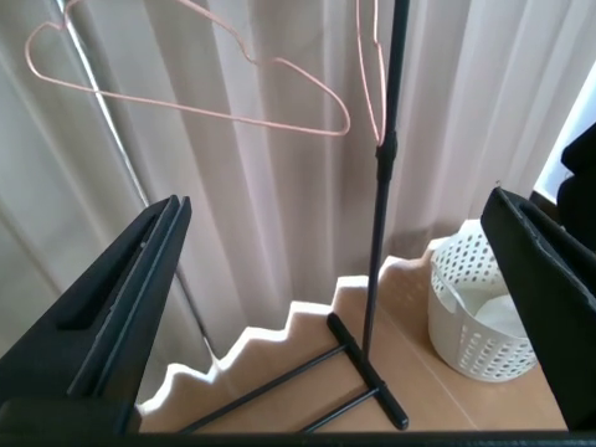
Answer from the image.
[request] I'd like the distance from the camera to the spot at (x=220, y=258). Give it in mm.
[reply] 1067 millimetres
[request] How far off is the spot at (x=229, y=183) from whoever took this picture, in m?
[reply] 0.907 metres
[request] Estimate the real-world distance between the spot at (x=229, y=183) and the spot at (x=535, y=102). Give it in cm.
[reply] 102.9 centimetres
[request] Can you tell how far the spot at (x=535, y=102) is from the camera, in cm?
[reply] 127.2 centimetres
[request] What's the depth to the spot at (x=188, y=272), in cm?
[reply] 96.9 centimetres
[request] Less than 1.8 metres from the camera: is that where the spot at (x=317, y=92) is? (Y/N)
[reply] Y
